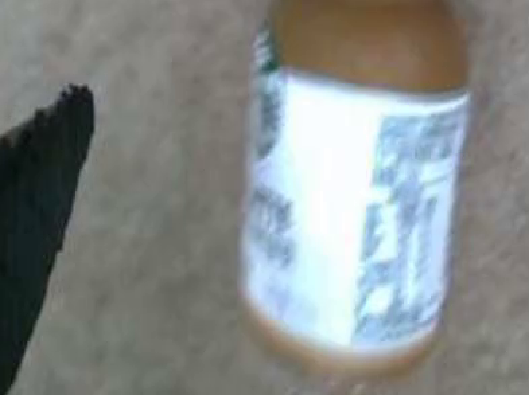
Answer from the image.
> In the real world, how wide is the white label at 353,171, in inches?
1.9 inches.
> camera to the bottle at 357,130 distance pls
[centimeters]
13.8 centimeters.
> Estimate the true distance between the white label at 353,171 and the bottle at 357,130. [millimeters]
7 millimeters.
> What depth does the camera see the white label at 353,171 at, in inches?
5.5 inches.
